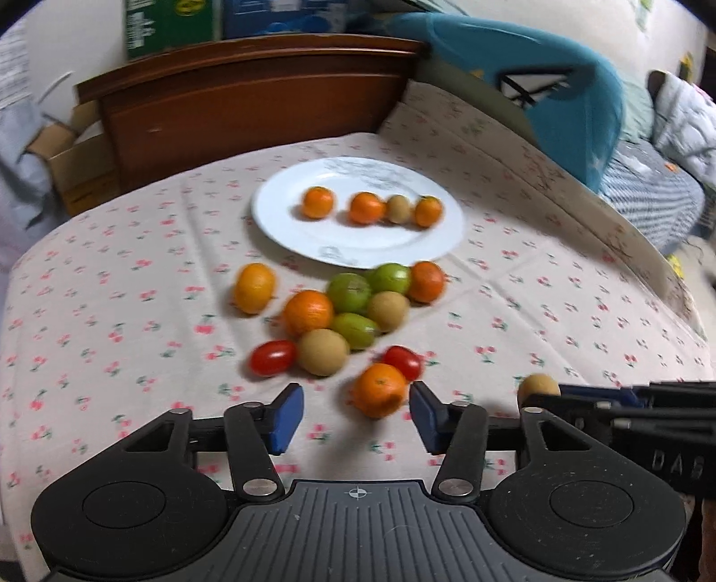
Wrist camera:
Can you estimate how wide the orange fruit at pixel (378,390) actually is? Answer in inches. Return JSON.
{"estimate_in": 1.2}
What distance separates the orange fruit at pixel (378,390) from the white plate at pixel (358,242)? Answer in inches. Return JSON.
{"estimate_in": 5.9}
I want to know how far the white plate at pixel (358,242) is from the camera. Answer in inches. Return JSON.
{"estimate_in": 11.2}
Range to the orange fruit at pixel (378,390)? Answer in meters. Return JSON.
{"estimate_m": 0.172}
